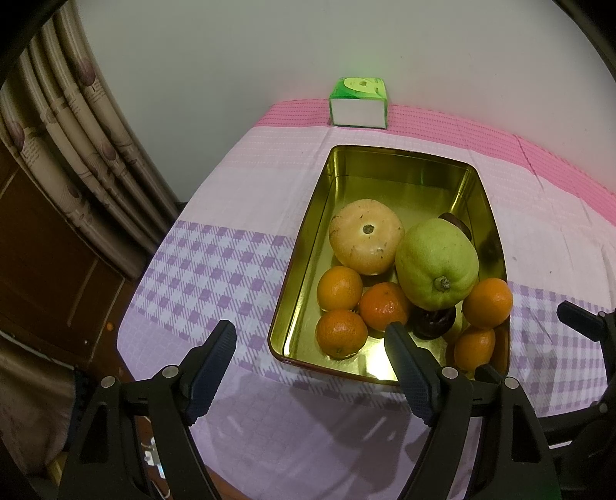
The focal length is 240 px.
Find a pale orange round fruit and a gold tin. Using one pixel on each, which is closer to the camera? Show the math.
Pale orange round fruit: at (341, 332), depth: about 15.9 cm
Gold tin: at (420, 186), depth: about 26.3 cm
Depths: 15.9 < 26.3
Closer to the camera: pale orange round fruit
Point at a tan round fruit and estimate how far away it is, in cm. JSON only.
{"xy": [366, 231], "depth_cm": 18.3}
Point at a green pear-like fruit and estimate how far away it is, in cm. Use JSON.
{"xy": [437, 262], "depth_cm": 12.6}
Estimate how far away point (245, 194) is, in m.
0.298
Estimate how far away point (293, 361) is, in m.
0.139
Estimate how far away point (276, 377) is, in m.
0.179
